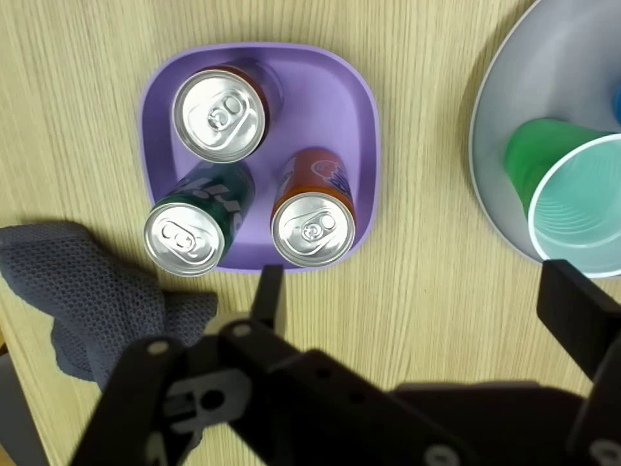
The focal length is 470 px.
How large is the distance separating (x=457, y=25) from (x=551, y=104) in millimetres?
97

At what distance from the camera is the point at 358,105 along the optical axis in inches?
14.49

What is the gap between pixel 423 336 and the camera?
45.3cm

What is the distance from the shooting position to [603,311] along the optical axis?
125mm

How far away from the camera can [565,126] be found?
319 millimetres

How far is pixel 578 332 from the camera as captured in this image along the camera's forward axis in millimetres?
135

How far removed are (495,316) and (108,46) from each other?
401mm

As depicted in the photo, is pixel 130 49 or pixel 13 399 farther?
pixel 13 399

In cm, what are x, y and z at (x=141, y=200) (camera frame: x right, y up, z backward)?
(-14.5, 2.8, -41.2)

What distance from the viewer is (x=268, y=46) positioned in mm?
340

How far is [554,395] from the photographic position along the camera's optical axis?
3.74 inches

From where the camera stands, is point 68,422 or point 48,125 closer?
point 48,125

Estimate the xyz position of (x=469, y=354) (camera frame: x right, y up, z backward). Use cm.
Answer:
(15.5, -11.8, -45.8)

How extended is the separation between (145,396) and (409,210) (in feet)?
1.103

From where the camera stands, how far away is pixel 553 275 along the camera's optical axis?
5.88 inches

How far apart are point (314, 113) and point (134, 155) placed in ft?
0.506

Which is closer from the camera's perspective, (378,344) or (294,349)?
(294,349)
